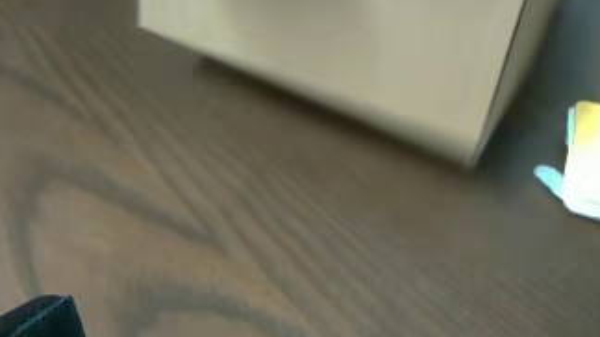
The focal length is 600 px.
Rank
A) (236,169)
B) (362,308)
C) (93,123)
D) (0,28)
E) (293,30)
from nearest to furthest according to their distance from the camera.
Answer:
(362,308)
(293,30)
(236,169)
(93,123)
(0,28)

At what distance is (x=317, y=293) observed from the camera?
267mm

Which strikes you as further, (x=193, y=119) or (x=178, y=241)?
(x=193, y=119)

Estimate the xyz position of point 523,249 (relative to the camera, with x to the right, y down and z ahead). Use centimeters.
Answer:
(10.7, 3.8, 28.1)

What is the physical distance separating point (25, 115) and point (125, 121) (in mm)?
53

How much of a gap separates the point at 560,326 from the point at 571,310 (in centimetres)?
1.1

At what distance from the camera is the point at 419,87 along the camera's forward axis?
27.0cm

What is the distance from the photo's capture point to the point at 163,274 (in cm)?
27.3

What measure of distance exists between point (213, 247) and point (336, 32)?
4.44 inches

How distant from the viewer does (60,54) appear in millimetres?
376

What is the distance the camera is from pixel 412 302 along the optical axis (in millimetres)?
263

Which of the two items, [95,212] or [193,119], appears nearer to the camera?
[95,212]

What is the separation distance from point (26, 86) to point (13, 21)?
7.1 centimetres

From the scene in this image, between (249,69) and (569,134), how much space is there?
6.85 inches

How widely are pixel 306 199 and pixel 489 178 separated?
0.097m

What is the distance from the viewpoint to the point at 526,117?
1.129 feet

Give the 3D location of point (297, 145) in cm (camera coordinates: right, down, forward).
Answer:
(-0.1, -1.3, 32.7)

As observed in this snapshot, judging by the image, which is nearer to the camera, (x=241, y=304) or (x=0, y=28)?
(x=241, y=304)

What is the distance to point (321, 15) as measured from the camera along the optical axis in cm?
27.3

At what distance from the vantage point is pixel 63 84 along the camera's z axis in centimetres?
35.8

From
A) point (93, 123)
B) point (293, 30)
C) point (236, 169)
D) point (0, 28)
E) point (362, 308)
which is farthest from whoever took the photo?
point (0, 28)

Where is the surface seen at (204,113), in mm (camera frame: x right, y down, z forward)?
(-52, -31, 342)

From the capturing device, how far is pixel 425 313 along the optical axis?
259 millimetres
